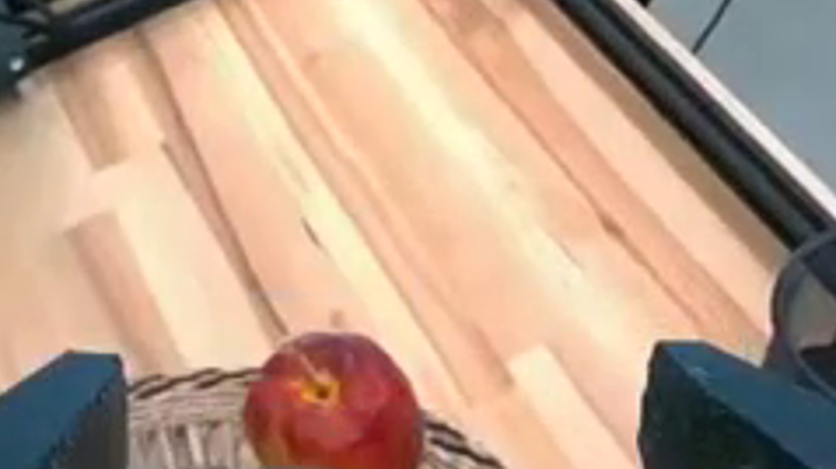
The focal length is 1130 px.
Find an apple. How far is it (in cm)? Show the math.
Position in the image: (337, 404)
Edges: (249, 385), (425, 431)
Apparent span = √((425 - 249)² + (431 - 385)²) = 182 px
Actual span ≈ 7.6 cm
Depth = focal length × actual span / apparent span = 1130 × 7.6 / 182 = 47.2 cm
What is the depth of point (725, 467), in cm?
8.9
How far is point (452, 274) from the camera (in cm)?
59.2
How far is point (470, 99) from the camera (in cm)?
66.1
